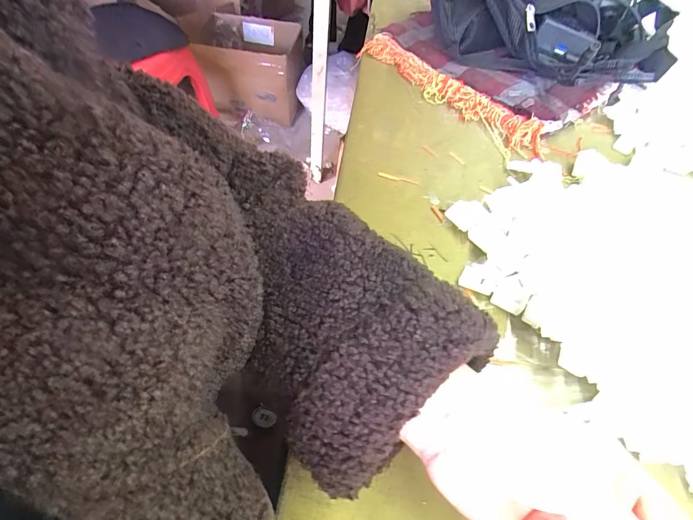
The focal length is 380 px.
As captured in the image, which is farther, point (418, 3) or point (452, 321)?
point (418, 3)

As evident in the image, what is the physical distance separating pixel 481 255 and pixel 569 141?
0.228m

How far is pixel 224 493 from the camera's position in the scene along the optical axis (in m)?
0.182

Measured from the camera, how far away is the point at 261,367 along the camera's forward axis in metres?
0.222

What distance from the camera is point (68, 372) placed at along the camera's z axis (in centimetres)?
12.3

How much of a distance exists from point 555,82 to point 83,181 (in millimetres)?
531

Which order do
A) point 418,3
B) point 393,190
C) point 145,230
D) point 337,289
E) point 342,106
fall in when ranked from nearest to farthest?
1. point 145,230
2. point 337,289
3. point 393,190
4. point 418,3
5. point 342,106

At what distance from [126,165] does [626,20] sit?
2.123 feet

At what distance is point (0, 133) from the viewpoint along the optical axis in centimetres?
10.7

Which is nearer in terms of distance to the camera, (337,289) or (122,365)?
(122,365)

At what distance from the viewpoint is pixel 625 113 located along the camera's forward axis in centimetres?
47.1

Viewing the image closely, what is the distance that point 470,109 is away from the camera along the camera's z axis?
1.537 feet

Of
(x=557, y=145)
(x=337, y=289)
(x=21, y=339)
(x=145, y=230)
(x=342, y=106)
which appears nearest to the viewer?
(x=21, y=339)

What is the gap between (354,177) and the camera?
0.402 meters

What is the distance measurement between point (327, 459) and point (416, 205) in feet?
0.856

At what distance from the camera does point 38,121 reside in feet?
0.373

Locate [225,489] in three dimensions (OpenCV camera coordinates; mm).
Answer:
(-58, 110, 183)

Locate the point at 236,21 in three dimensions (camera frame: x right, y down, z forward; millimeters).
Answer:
(-425, -921, 1477)

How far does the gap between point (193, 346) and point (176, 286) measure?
0.029 m

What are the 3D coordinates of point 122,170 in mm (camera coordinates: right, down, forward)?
(-77, -31, 132)

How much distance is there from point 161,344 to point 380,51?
0.524m

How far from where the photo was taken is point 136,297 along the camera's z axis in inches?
5.35

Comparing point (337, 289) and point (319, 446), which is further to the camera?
point (337, 289)
